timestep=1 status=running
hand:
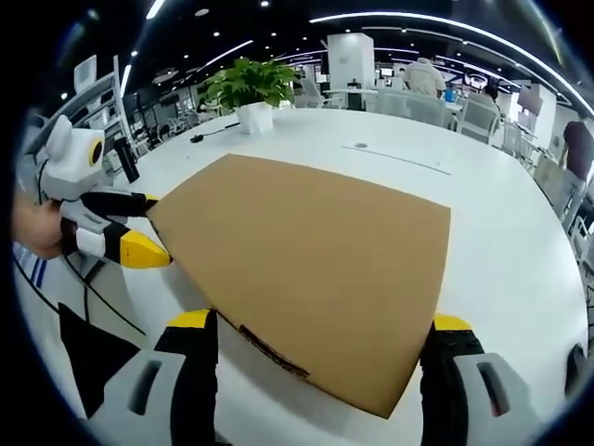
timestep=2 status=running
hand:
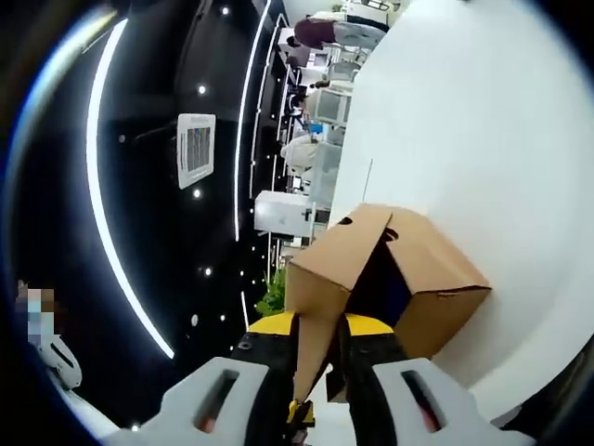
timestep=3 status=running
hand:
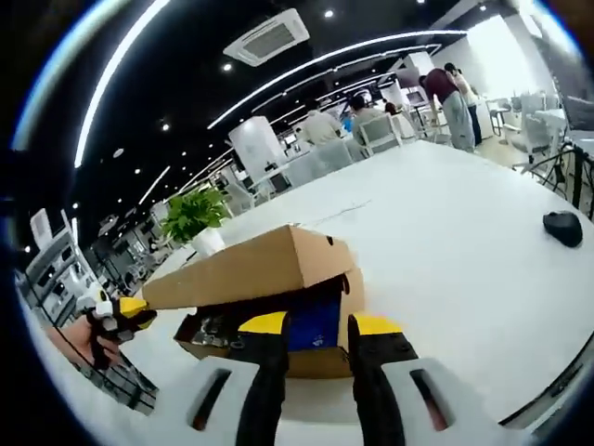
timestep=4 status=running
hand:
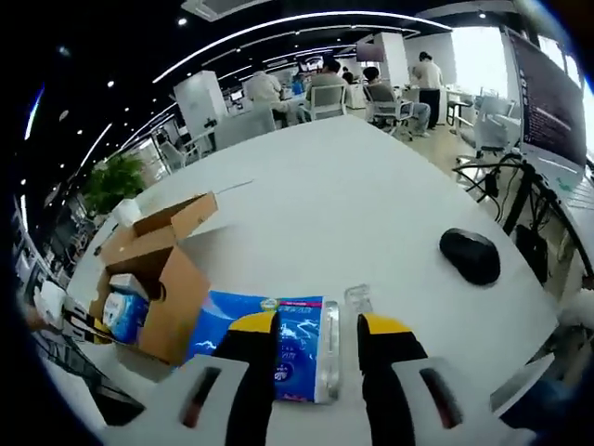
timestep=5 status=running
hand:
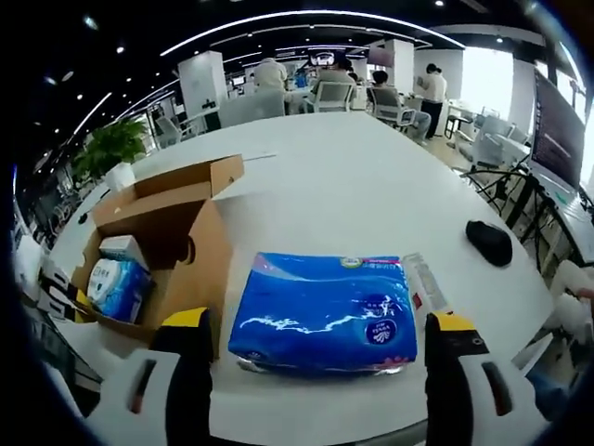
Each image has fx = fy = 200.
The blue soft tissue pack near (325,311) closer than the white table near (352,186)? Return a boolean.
true
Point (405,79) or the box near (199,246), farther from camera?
point (405,79)
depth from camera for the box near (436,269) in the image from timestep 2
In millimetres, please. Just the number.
116
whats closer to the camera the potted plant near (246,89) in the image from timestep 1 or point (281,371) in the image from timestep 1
point (281,371) in the image from timestep 1
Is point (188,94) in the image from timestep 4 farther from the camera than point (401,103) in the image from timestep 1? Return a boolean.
true
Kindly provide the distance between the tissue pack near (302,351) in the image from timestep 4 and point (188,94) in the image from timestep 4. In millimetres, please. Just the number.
6057
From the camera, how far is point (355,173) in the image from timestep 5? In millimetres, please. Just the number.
395
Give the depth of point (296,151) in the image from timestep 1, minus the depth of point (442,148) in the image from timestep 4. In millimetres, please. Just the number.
-1624
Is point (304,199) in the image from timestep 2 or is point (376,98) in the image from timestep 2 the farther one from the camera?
point (304,199) in the image from timestep 2
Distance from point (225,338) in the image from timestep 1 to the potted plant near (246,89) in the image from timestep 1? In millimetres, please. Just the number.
734
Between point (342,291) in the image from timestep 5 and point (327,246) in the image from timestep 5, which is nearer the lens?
point (342,291) in the image from timestep 5
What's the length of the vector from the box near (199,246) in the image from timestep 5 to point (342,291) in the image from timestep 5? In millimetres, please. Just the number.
137
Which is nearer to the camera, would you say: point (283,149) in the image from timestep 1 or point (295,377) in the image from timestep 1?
point (295,377) in the image from timestep 1
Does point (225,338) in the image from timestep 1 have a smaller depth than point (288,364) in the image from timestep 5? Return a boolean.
false
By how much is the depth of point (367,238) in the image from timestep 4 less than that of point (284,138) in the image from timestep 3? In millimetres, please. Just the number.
5422
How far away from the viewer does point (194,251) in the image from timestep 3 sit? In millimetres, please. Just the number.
1111
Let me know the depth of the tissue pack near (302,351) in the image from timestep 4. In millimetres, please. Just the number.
129
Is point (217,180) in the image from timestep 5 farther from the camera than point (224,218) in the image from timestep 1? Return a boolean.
true
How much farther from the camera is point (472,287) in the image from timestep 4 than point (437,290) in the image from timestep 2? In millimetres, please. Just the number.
81
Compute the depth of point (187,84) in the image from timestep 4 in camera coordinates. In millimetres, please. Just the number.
3385
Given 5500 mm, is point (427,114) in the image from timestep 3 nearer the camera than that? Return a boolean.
true
